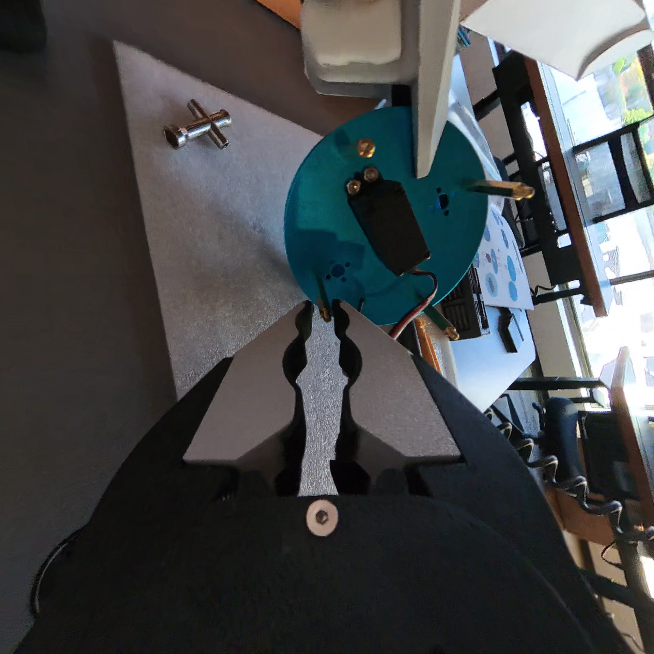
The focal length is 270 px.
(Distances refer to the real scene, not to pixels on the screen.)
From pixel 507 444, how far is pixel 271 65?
289 mm

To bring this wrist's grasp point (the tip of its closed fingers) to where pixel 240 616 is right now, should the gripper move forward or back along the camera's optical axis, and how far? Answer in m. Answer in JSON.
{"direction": "back", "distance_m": 0.114}

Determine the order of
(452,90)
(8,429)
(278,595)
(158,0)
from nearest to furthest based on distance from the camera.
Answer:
(278,595), (8,429), (158,0), (452,90)

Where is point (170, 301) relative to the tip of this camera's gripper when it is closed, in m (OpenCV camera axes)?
(-0.076, 0.001, -0.017)

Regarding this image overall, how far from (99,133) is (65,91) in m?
0.02

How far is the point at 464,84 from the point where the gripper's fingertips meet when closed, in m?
0.70

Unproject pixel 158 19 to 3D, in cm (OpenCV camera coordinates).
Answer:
(-9.9, -18.0, 16.0)

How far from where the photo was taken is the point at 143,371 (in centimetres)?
12.5

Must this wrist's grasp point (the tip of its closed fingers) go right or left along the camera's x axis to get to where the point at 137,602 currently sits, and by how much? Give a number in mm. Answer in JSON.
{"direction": "left", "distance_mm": 27}

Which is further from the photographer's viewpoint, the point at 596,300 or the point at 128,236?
the point at 596,300

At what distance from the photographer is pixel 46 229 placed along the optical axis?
11.3cm

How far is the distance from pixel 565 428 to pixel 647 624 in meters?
0.75

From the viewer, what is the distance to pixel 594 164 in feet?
4.92

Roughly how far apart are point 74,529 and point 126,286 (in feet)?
0.32

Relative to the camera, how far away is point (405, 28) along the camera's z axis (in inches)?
4.22

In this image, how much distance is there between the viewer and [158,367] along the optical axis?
0.13 m

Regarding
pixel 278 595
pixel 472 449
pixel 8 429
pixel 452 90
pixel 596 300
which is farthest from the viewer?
pixel 596 300

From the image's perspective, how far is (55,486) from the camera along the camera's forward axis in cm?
10.1

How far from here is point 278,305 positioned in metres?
0.18

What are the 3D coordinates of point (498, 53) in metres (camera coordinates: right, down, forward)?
(1.716, -2.730, 2.741)

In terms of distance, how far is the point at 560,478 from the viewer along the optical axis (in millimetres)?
1445

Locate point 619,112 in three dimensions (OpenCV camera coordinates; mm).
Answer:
(2484, -1819, 2328)

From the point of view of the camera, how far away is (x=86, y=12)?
0.14m

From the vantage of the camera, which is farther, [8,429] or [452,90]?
[452,90]

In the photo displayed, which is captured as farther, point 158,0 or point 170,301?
point 158,0

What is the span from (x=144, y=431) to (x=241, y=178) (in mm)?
153

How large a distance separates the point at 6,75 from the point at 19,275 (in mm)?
86
